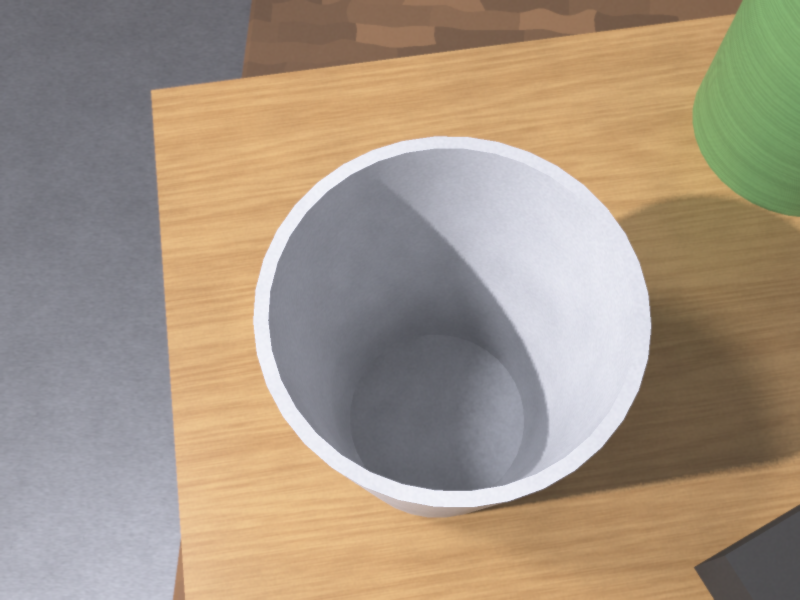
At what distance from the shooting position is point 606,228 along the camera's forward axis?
198 millimetres

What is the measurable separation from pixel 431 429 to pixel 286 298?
84 millimetres

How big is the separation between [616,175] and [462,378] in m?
0.09

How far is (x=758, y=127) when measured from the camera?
274 millimetres

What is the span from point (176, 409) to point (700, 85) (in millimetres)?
199

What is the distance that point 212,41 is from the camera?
1261 mm

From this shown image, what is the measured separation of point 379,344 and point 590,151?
0.325 ft

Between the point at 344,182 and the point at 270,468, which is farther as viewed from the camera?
the point at 270,468

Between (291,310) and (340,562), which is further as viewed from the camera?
(340,562)

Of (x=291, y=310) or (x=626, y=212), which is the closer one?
(x=291, y=310)

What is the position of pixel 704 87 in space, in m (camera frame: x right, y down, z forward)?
(0.098, -0.068, 0.303)

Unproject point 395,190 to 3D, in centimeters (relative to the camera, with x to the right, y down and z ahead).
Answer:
(-0.1, -2.5, 21.5)

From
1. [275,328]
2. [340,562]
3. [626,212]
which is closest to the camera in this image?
[275,328]

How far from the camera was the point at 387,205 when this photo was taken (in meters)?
0.22

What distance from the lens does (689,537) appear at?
0.26 metres

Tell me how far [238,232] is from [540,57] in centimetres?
12.0

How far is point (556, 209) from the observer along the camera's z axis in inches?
8.22

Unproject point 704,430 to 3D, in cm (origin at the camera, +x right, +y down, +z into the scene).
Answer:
(8.9, 3.8, 27.4)

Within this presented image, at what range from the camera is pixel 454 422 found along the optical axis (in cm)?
27.1

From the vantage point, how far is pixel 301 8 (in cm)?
33.3

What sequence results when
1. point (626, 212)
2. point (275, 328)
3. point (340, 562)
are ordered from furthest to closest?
1. point (626, 212)
2. point (340, 562)
3. point (275, 328)

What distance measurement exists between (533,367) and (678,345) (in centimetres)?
5.4

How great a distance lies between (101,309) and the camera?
3.668ft
